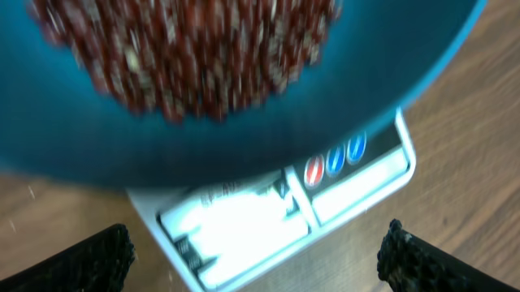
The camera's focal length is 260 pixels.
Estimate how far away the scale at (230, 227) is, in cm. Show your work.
True span ≈ 15.5 cm
Edge pixels: (160, 246), (414, 171)
Span in pixels = sqrt((414 - 160)^2 + (246 - 171)^2) = 265 px
Distance = focal length * true span / span in pixels = 260 * 15.5 / 265 = 15.2 cm
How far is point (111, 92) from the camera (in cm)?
10.2
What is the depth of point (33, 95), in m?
0.079
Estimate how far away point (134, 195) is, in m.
0.131
